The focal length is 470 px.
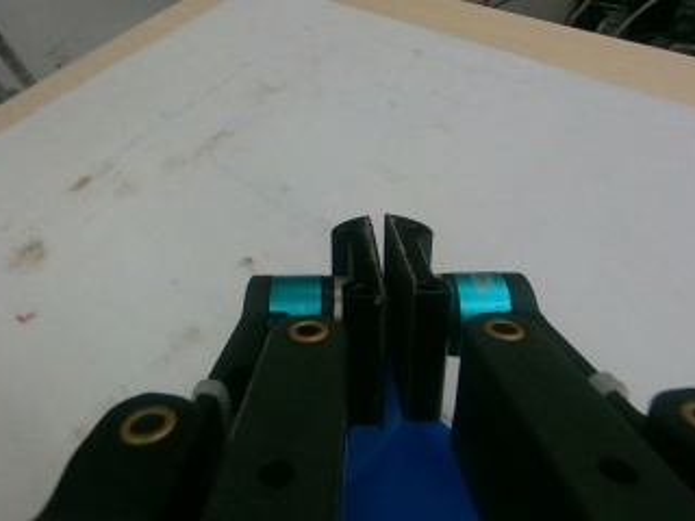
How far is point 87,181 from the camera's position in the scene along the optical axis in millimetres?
339

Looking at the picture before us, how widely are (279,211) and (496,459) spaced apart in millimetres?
240

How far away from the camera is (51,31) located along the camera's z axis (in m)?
1.552

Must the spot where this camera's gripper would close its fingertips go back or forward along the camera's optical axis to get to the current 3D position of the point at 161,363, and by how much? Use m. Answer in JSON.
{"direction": "forward", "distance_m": 0.125}

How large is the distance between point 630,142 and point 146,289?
0.292 metres

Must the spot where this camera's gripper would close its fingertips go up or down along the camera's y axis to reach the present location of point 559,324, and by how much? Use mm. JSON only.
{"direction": "down", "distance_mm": 23}

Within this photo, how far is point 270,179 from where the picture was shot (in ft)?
1.010

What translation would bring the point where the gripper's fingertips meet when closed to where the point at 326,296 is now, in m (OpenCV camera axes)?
(-0.008, 0.000, -0.023)

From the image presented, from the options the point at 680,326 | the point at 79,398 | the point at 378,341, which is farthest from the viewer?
the point at 79,398

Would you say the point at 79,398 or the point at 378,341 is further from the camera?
the point at 79,398

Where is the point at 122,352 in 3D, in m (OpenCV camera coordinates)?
(-0.119, 0.049, 0.245)

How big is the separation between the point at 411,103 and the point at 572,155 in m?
0.113

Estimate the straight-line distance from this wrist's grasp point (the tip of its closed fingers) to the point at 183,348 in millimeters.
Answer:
161

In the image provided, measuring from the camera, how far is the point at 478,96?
325 mm

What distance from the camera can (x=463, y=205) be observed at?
268 millimetres

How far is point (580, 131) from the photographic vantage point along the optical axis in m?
0.288

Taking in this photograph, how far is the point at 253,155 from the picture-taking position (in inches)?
12.85

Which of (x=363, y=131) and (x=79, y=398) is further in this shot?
(x=363, y=131)

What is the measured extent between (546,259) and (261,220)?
160 mm

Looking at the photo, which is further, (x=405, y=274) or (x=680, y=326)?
(x=680, y=326)

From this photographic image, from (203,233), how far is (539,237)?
0.193 meters

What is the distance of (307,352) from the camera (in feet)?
0.222

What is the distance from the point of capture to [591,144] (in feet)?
0.921

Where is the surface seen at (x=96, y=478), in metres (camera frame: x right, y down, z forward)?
(-0.026, 0.023, 0.049)

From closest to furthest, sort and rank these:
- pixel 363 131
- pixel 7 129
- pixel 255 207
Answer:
pixel 255 207 < pixel 363 131 < pixel 7 129

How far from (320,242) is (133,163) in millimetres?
173

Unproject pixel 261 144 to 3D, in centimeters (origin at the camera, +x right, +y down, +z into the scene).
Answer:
(-6.1, -8.2, 33.1)
